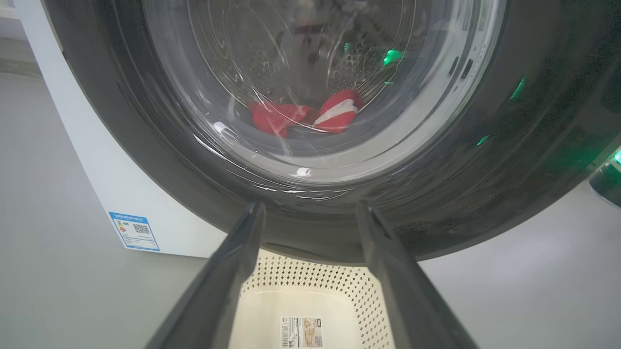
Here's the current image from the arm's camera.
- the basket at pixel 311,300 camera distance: 49 centimeters.
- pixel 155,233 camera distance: 44 centimeters.
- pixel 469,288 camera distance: 59 centimeters.
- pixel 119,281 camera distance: 45 centimeters.
